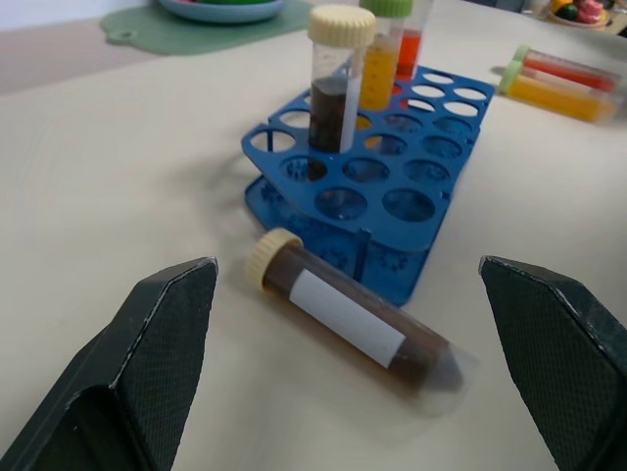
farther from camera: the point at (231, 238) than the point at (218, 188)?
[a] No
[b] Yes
[a]

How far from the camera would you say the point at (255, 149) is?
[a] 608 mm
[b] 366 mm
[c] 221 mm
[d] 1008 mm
[c]

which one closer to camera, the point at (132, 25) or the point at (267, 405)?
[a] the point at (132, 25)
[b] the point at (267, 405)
[b]

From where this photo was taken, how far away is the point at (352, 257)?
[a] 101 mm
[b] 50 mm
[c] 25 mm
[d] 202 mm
[d]

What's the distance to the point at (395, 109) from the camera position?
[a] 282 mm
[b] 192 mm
[a]

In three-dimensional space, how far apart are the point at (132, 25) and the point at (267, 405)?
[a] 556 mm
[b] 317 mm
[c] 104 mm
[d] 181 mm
[a]

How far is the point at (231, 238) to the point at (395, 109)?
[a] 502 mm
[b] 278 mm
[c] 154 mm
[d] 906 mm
[c]

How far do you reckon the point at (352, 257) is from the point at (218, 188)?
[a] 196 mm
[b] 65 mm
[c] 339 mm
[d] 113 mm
[d]

